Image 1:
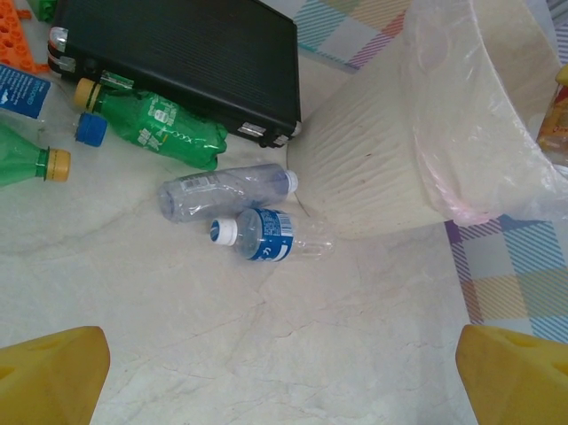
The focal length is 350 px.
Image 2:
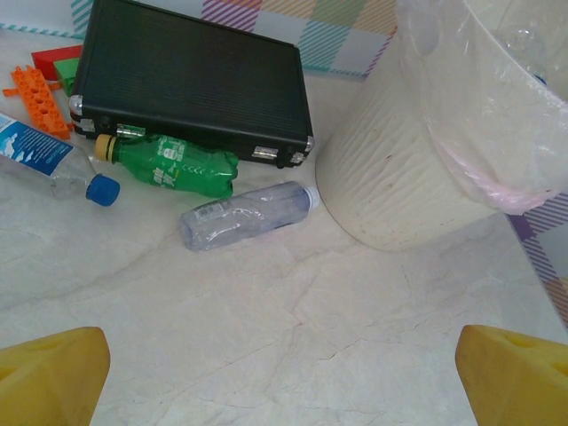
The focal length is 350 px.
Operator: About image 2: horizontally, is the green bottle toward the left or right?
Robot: left
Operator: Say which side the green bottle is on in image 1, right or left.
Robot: left
